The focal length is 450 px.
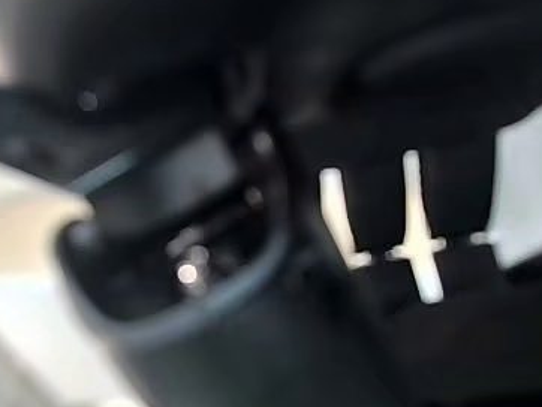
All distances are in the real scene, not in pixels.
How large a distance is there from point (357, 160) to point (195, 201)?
1.24 inches

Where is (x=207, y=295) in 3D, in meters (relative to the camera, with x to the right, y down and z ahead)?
(-0.009, 0.013, 0.064)

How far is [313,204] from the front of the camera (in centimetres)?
7.7

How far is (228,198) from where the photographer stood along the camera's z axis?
7.1 cm

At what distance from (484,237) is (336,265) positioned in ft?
0.273

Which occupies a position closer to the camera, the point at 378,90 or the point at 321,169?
the point at 378,90

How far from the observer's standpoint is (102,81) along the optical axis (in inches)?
2.20

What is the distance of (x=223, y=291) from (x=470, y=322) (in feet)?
0.243

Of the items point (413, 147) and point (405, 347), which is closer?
point (413, 147)

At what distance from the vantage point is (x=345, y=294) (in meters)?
0.073

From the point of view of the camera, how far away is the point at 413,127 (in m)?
0.067

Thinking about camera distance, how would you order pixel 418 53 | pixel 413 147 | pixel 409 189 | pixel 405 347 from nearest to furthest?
1. pixel 418 53
2. pixel 413 147
3. pixel 405 347
4. pixel 409 189

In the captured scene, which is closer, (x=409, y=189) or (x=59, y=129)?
(x=59, y=129)

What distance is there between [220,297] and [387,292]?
0.081 metres

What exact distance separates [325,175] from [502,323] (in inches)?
2.16

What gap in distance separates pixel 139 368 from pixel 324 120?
4.5 centimetres

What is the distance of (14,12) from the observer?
0.180 ft

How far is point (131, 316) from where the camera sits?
0.208 feet

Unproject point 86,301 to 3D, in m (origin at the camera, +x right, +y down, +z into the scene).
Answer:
(-0.027, 0.014, 0.064)

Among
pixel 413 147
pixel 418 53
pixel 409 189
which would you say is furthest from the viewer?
pixel 409 189

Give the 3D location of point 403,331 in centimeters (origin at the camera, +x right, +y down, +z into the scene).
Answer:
(3.5, 3.4, 11.9)

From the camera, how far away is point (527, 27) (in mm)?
53

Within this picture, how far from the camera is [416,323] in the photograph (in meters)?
0.120
